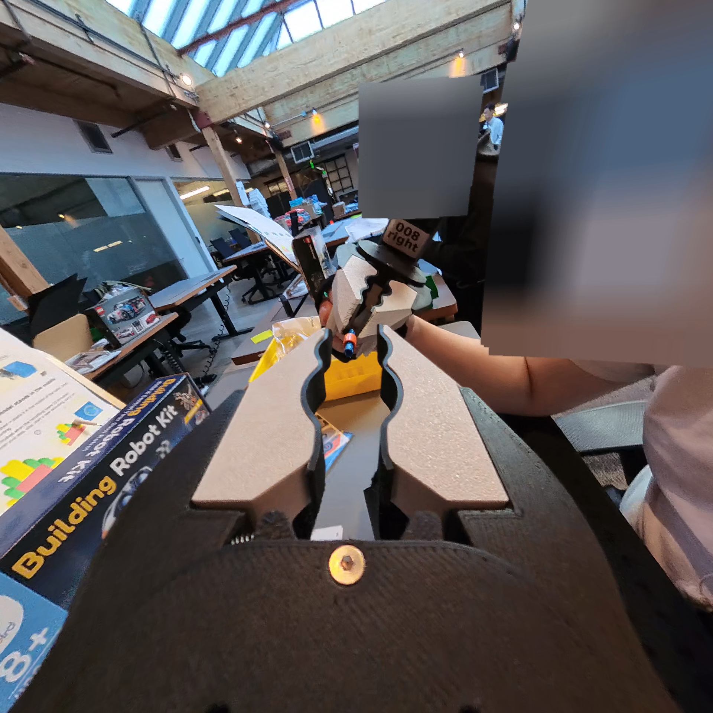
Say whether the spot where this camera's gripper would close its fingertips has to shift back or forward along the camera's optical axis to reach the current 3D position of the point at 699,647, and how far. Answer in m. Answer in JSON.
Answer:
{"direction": "forward", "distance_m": 0.072}

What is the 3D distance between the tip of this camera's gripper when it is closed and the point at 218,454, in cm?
9.4

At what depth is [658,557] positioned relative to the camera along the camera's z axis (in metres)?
0.30

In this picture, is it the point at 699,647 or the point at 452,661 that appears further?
the point at 699,647

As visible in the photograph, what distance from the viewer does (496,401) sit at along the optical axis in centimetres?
42.4

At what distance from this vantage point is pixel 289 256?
134.4 centimetres

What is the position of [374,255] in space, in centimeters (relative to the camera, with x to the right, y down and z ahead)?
(1.6, -8.9, 26.6)

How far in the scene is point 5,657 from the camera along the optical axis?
0.725 ft

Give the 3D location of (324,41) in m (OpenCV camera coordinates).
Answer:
(-0.504, -4.954, 4.697)

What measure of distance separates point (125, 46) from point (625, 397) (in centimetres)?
649.0

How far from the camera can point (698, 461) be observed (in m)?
0.25

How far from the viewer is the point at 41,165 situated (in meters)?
3.88

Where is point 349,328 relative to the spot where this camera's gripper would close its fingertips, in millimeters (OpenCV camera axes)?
(-4, -2, 27)

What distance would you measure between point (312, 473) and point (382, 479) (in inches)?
0.73

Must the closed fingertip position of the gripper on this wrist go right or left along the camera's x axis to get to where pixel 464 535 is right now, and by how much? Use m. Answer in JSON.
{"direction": "right", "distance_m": 0.022}

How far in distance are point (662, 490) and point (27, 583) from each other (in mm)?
572

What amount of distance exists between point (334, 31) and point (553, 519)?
683.5 cm

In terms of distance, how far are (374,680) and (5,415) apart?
21.28 inches

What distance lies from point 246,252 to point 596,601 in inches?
194.86

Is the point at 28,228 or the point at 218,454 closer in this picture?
the point at 218,454

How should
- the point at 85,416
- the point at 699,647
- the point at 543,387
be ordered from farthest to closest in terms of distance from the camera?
1. the point at 85,416
2. the point at 543,387
3. the point at 699,647

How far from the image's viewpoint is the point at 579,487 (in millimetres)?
345

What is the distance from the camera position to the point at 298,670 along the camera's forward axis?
0.04 metres

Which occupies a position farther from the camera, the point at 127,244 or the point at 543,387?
the point at 127,244

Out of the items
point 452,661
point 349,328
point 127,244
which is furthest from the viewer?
point 127,244

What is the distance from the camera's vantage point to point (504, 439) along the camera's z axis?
3.04 inches

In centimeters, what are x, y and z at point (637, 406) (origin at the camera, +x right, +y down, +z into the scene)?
(51.4, 9.2, 54.7)
